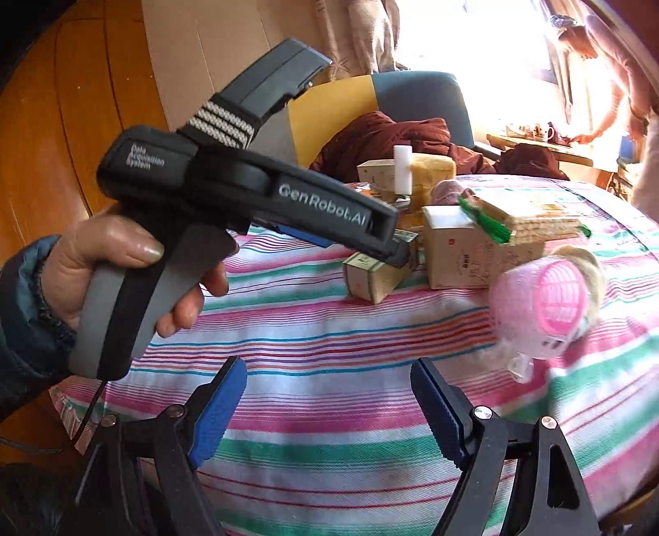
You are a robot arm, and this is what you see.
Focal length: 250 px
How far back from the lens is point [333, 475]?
0.090 m.
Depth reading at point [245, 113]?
It's roughly 0.087 m from the lens.
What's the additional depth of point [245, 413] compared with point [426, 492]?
I'd say 0.055 m.
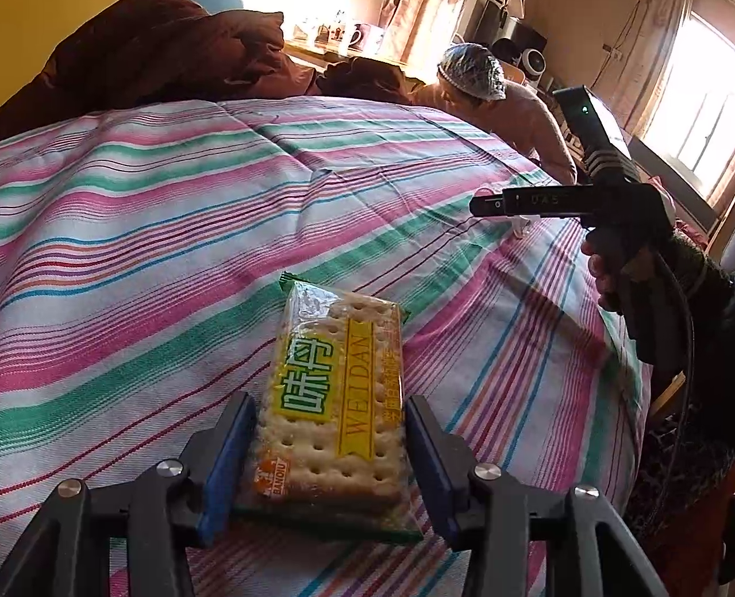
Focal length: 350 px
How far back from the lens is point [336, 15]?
1.043 m.
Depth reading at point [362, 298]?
It's roughly 0.139 m from the lens.
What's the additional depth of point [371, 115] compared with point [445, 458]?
I'd say 0.376 m.
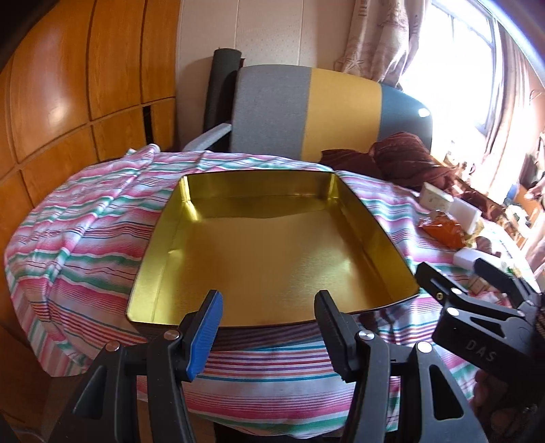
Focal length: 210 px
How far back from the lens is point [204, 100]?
1.120 m.
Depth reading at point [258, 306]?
It's roughly 0.212 m from the lens.
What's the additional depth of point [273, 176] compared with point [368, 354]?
I'd say 0.292 m.
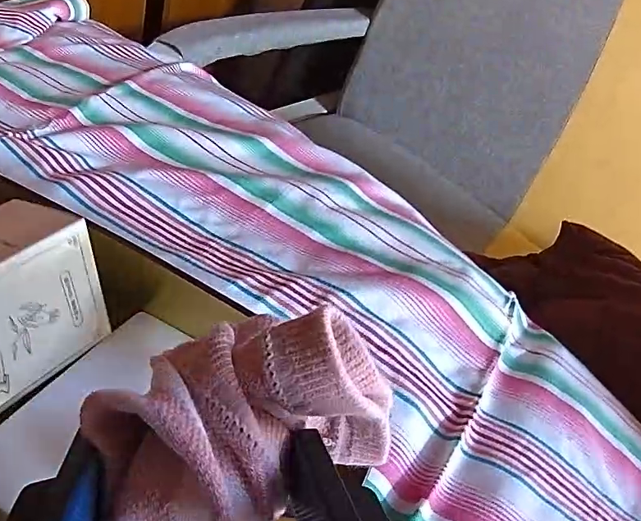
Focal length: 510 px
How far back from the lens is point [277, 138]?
0.367 m.
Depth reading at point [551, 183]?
It's roughly 0.742 m from the lens.
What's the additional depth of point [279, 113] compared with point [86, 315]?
I'd say 0.711 m.
